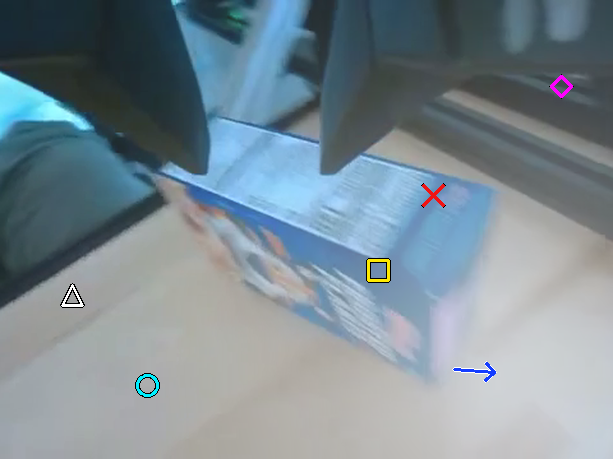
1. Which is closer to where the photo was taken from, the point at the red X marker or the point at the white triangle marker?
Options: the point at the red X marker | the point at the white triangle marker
the point at the red X marker
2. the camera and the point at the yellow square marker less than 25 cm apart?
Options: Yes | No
Yes
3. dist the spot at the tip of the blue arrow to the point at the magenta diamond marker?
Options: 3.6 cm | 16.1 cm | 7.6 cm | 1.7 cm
16.1 cm
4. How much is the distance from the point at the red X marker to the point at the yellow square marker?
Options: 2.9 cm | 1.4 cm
2.9 cm
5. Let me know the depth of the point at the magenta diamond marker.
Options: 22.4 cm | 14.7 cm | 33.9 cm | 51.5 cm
22.4 cm
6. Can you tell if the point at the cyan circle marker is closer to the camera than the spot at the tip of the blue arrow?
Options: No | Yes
No
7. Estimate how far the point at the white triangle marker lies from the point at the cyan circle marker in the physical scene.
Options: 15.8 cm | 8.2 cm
8.2 cm
